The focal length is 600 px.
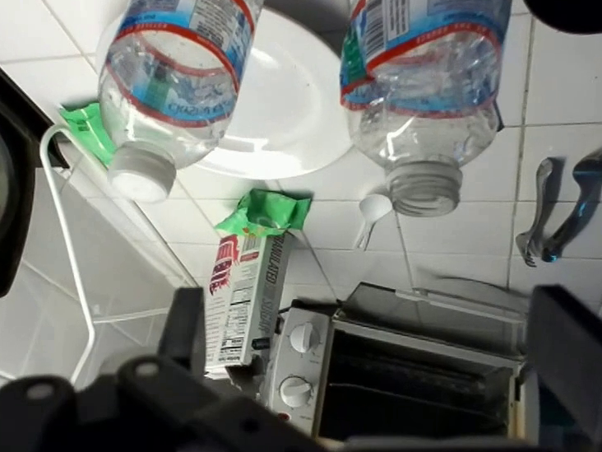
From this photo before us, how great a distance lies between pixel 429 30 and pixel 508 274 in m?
0.527

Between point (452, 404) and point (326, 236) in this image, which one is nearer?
point (326, 236)

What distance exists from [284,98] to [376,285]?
1.237 ft

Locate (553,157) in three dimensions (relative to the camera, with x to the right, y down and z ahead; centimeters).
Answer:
(20.4, -5.5, 50.8)

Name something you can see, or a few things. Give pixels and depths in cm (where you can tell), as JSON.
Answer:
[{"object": "fork", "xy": [585, 191], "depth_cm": 53.5}, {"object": "uncapped water bottle", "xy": [437, 39]}]

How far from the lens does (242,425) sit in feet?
0.296

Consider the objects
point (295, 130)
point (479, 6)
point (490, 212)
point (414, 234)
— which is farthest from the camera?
point (414, 234)

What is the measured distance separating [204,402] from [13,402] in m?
0.033

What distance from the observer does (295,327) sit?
0.872 meters

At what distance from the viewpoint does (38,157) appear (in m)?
0.575

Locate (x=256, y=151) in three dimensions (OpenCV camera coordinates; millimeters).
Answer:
(-41, -68, 545)

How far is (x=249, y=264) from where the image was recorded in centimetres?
68.3

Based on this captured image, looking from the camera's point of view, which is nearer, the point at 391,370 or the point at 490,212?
the point at 490,212

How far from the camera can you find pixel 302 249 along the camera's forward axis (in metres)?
0.745

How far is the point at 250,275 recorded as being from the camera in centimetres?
67.2

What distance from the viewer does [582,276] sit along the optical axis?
2.246 ft

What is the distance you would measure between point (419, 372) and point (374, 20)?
77.6cm

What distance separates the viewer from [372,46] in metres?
0.246
